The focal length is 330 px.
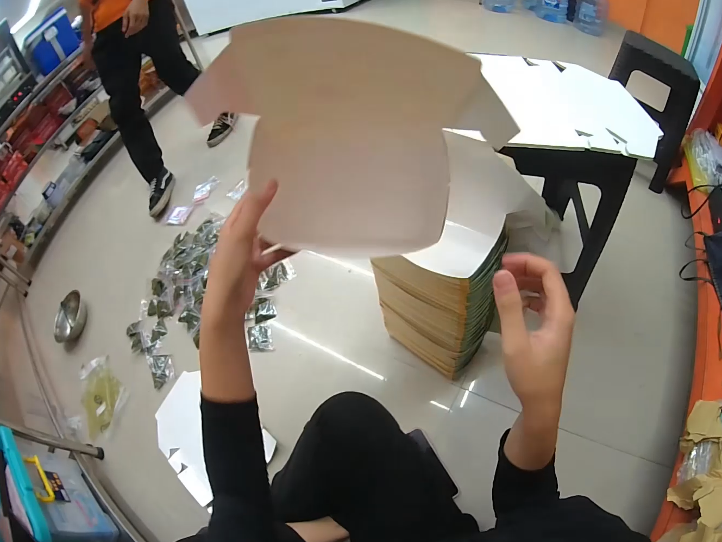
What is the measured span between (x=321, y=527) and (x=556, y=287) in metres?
0.557

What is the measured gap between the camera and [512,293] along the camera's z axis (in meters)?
0.225

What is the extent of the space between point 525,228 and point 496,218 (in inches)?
2.15

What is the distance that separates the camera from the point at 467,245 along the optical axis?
38.6 cm

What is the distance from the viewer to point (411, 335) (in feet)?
1.990

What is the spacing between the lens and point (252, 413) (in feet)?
1.076

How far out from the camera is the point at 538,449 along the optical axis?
0.754 feet

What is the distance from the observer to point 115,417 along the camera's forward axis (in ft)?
2.391

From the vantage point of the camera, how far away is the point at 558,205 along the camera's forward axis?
2.620ft

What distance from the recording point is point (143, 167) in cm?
115.3

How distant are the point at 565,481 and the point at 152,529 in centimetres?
97.4

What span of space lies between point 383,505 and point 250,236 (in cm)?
45.2

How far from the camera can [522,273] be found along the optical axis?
0.823 feet

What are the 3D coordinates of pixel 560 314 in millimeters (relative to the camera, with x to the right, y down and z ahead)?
(149, 31, 216)

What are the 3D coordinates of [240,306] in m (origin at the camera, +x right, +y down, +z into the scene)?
(-0.113, 0.031, 0.297)

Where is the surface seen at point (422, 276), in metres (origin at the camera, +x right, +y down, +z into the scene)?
(0.078, 0.007, 0.418)
